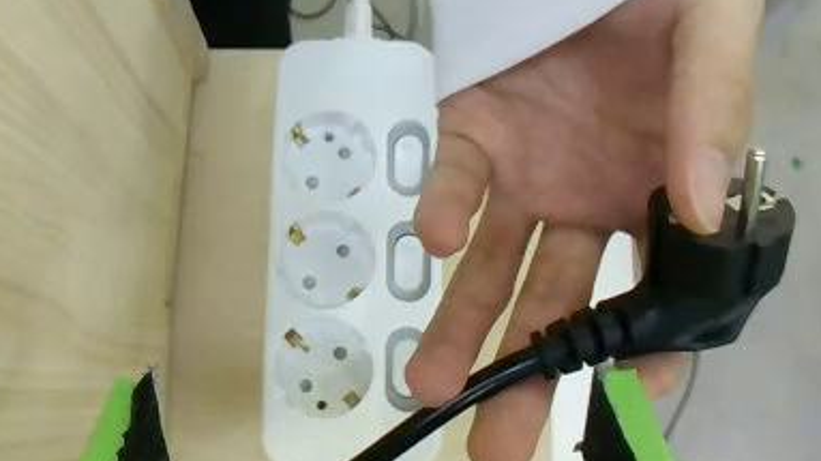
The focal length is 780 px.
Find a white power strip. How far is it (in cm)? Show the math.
Location: (350, 273)
Endpoints: (268, 251), (431, 258)
Size in the image = √((431 − 268)² + (258 − 251)²) = 163 px
Actual size ≈ 6.4 cm
Distance from the camera = focal length × actual size ÷ size in the image = 780 × 6.4 ÷ 163 = 30.6 cm
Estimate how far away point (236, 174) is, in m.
0.348
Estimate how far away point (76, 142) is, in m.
0.209
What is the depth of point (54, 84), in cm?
19.0
